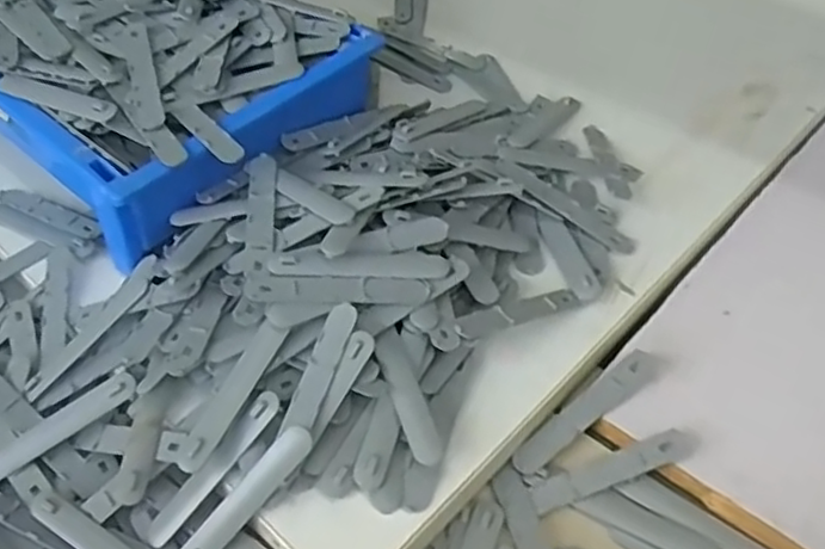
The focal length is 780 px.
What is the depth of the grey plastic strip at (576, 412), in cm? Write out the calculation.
Edge pixels: (514, 466), (652, 356)
Physical size ≈ 9.4 cm
Size in the image = sqrt((652 - 514)^2 + (466 - 356)^2) = 176 px
Distance = focal length * physical size / size in the image = 780 * 9.4 / 176 = 41.7 cm
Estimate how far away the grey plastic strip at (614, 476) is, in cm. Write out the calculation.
Edge pixels: (532, 501), (694, 437)
Physical size ≈ 8.8 cm
Size in the image = sqrt((694 - 532)^2 + (501 - 437)^2) = 174 px
Distance = focal length * physical size / size in the image = 780 * 8.8 / 174 = 39.4 cm
